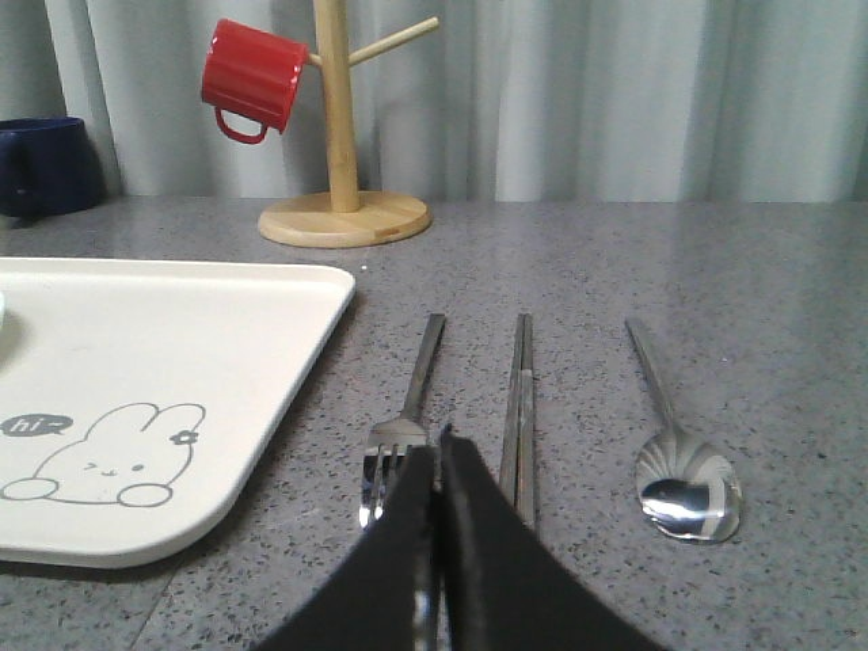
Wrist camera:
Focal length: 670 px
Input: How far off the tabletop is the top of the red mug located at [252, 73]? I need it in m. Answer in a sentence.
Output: The top of the red mug located at [252, 73] is 0.154 m above the tabletop.
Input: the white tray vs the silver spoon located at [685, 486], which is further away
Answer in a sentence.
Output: In terms of distance to the camera, between the white tray and the silver spoon located at [685, 486] the larger belongs to the white tray.
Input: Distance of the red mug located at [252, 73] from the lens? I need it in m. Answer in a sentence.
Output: The distance between the lens and the red mug located at [252, 73] is 0.494 m.
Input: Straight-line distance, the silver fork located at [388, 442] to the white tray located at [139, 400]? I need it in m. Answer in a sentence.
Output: The silver fork located at [388, 442] and the white tray located at [139, 400] are 0.136 m apart.
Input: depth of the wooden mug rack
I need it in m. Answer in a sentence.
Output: The distance between the lens and the wooden mug rack is 0.571 m.
